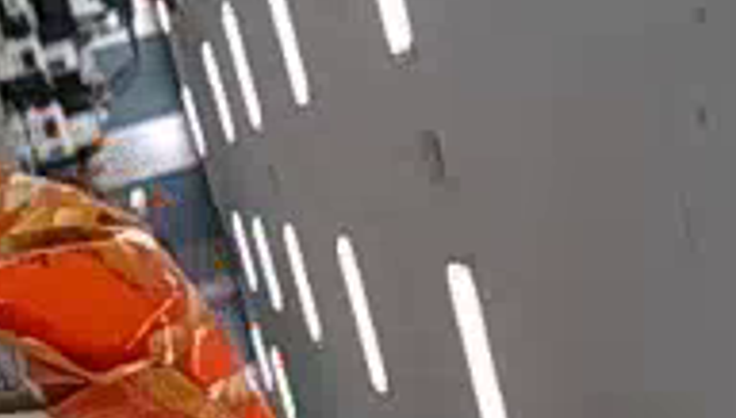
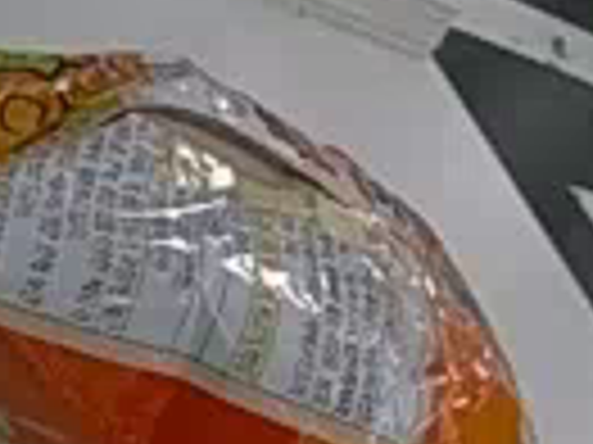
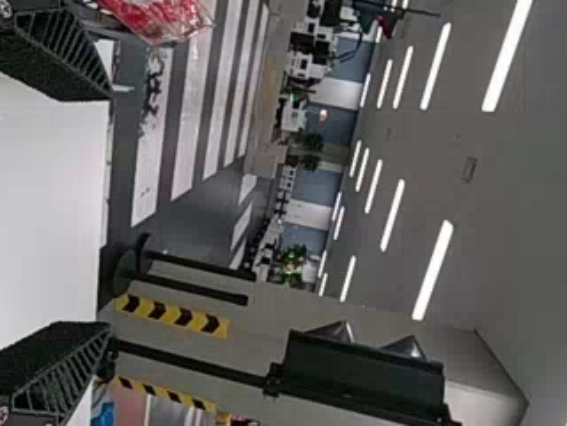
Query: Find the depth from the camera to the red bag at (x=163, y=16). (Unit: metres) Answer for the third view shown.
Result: roughly 0.29 meters
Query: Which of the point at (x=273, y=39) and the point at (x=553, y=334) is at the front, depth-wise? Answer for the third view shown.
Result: the point at (x=553, y=334)
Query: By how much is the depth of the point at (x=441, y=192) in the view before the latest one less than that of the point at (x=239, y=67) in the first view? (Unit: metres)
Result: 8.13 meters
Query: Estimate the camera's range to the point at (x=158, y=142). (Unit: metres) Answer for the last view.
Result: roughly 2.73 meters
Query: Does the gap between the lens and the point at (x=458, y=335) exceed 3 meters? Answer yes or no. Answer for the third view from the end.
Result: yes
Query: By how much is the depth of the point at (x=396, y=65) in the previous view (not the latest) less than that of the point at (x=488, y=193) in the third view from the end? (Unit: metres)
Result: 3.11 meters
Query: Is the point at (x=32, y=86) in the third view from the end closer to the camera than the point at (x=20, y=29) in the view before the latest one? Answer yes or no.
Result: no
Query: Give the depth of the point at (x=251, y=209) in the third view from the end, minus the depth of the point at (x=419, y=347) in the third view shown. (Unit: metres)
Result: 8.92 meters
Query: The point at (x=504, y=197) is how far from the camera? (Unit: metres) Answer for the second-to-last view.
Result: roughly 0.71 meters
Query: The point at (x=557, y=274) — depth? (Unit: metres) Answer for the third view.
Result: roughly 2.46 meters
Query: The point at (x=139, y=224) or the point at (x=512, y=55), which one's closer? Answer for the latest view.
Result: the point at (x=139, y=224)
